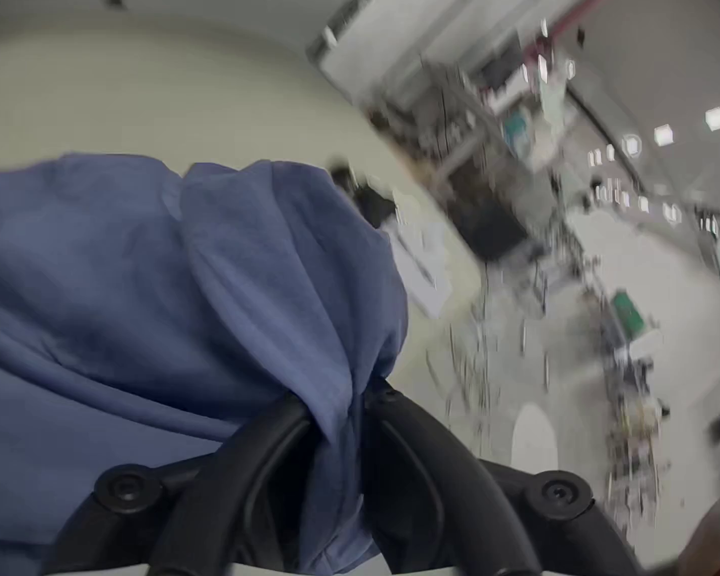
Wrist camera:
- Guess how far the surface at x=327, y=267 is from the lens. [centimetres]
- 12.0 cm
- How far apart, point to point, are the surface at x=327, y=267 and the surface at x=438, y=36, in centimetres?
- 229.9 cm
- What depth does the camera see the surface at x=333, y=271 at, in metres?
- 0.119 m
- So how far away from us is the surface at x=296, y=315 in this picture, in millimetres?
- 107 mm
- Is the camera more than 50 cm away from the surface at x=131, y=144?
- no
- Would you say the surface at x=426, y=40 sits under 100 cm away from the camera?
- no
